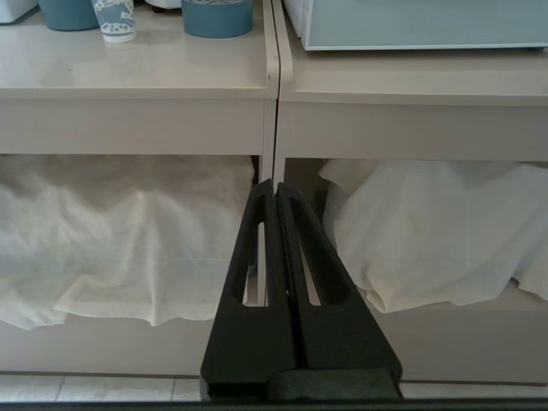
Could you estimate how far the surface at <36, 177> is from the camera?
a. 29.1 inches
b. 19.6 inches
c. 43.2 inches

a

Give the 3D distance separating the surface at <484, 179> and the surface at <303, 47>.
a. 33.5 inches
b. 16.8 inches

b

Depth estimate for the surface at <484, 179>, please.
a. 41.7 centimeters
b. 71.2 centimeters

b

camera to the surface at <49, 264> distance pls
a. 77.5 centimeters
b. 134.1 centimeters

a

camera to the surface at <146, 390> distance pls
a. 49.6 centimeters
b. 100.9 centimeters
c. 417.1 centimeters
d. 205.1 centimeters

b

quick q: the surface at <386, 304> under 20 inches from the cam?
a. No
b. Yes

a

